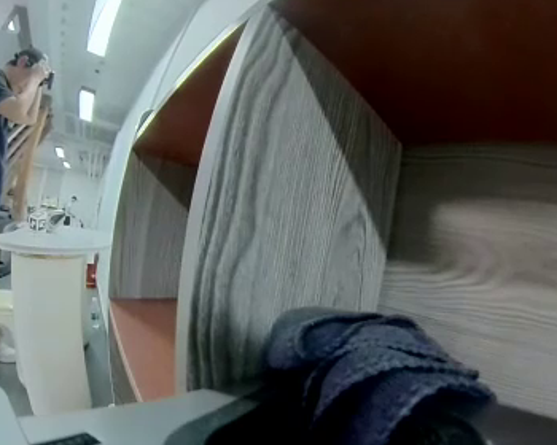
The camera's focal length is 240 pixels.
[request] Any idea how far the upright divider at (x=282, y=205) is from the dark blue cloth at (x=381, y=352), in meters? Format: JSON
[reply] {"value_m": 0.070}
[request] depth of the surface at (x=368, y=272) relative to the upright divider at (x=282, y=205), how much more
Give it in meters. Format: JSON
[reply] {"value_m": 0.047}
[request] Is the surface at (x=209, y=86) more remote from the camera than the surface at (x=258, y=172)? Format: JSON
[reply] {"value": true}
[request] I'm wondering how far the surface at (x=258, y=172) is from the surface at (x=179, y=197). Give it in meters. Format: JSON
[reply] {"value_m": 0.315}
